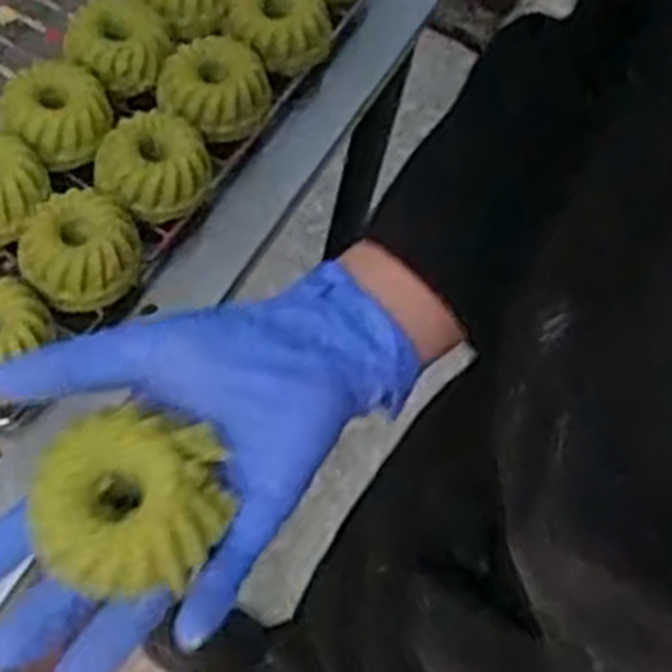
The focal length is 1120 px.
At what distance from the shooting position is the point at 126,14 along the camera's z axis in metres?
0.679

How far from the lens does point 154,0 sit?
0.692 m

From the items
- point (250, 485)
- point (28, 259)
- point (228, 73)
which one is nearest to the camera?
point (250, 485)

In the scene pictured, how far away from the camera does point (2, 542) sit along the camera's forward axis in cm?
39.8

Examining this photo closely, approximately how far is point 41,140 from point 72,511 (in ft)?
1.045

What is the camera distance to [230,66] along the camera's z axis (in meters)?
0.672

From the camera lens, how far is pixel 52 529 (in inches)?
14.64

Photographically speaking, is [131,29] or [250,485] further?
[131,29]

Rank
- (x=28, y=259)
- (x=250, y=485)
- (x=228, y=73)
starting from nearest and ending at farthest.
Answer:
(x=250, y=485) → (x=28, y=259) → (x=228, y=73)

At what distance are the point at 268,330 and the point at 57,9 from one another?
40.9cm

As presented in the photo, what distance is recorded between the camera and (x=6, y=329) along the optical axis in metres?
0.563

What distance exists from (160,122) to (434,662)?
0.335 metres

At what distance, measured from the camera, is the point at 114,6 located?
0.681 meters

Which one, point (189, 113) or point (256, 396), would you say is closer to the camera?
point (256, 396)

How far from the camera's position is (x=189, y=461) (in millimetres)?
379

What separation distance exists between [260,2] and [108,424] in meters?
0.407

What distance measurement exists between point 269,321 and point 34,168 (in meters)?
0.266

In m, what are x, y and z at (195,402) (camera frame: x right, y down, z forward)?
(-0.051, 0.024, 0.404)

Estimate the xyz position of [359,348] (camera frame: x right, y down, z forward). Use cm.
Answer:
(0.9, 0.5, 42.4)

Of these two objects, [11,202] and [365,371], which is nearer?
[365,371]

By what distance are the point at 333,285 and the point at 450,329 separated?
2.11 inches

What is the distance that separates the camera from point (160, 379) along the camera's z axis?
40.2 centimetres

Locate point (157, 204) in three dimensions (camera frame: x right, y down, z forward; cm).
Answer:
(-10.1, -7.5, 63.0)
